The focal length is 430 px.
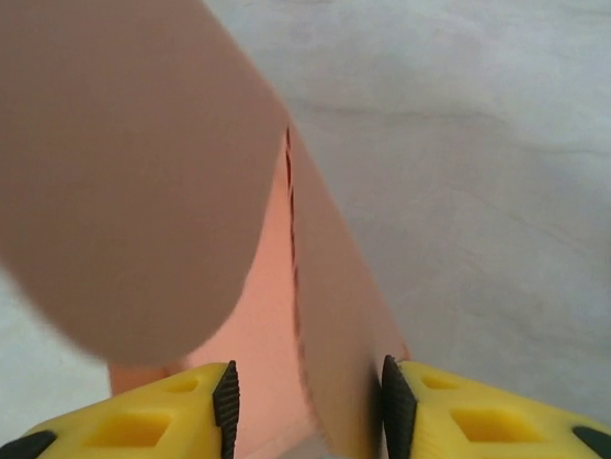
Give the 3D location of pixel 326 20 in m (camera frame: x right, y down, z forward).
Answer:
(0.018, -0.178, 0.362)

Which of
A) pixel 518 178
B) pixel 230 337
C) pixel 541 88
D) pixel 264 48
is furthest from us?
pixel 264 48

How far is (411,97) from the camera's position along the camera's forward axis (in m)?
0.286

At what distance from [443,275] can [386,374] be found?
13.4 cm

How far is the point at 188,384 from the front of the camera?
7.9 centimetres

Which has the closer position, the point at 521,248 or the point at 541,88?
the point at 521,248

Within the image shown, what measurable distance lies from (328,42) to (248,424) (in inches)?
11.25

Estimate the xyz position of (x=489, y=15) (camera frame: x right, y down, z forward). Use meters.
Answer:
(0.138, -0.159, 0.317)

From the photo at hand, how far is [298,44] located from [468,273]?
0.785ft

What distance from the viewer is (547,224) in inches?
8.43

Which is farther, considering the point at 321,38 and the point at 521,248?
the point at 321,38

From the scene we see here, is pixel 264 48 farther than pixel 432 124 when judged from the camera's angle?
Yes

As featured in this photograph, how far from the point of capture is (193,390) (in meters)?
0.076

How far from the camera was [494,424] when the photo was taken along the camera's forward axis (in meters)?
0.070

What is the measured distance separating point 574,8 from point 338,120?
0.617 feet

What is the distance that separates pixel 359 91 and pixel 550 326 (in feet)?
0.631

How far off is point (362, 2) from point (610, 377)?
32.7 centimetres

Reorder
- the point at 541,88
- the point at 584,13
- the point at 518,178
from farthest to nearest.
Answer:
the point at 584,13, the point at 541,88, the point at 518,178

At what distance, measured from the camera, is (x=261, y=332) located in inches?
8.10

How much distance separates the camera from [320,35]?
13.81 inches

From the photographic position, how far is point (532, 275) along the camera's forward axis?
202 mm

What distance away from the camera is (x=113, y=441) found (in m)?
0.068

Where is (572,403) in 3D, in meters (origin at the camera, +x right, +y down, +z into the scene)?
(0.105, 0.068, 0.170)
